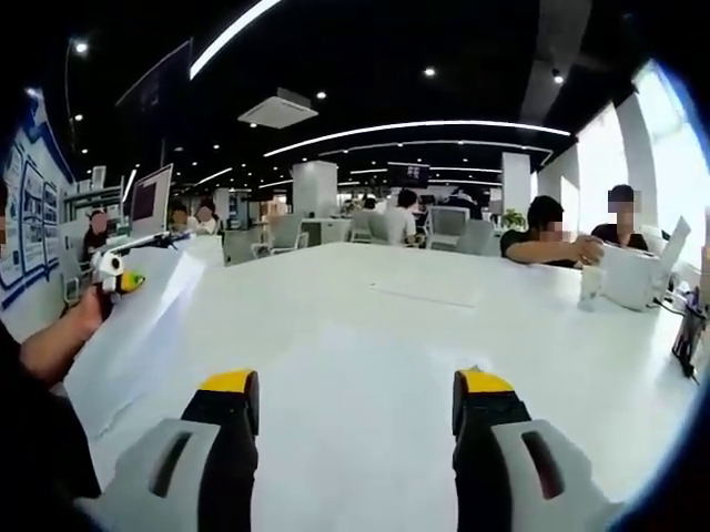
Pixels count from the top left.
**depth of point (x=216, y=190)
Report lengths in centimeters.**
488.0 centimeters

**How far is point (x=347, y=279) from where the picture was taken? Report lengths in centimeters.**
58.4 centimeters

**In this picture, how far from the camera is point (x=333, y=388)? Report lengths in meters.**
0.216 meters

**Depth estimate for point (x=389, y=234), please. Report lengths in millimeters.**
2477 millimeters

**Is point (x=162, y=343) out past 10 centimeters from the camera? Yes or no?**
Yes

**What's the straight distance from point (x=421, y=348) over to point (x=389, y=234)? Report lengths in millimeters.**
2260 millimeters

